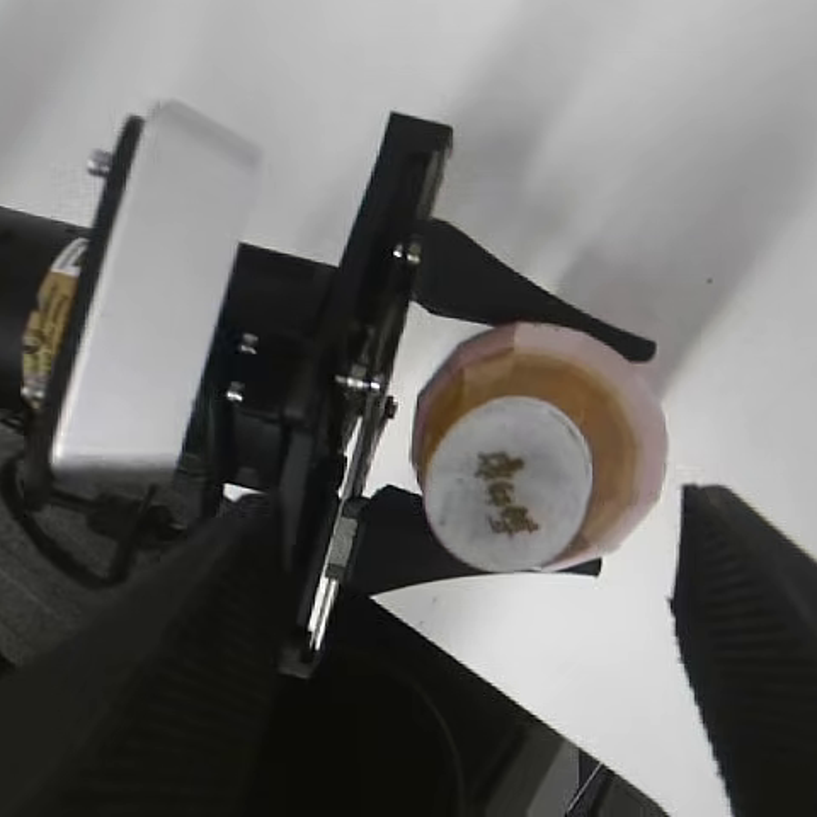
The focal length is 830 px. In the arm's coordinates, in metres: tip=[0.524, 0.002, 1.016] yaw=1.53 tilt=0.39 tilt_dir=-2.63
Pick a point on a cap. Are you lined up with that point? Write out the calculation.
Cap: at (508, 477)
Where the gripper would land: (506, 516)
Gap right in the image ≈ 0.001 m
Gap up in the image ≈ 0.007 m
Image right, in the arm's axes = (cos(yaw), sin(yaw)) = (cos(1.53), sin(1.53)) = (0.041, 0.999)
Image up, in the arm's axes = (-sin(yaw), cos(yaw)) = (-0.999, 0.041)
Move = gap right × image right + gap up × image up = 0.001 × (0.041, 0.999) + 0.007 × (-0.999, 0.041) = (-0.007, 0.001) m
Goal = tip + move = (0.524, 0.002) + (-0.007, 0.001) = (0.517, 0.003) m
Distance to move = √((-0.007)² + 0.001²) = 0.007 m
Lined up (within 0.02 m)? 0.007 < 0.02, so yes
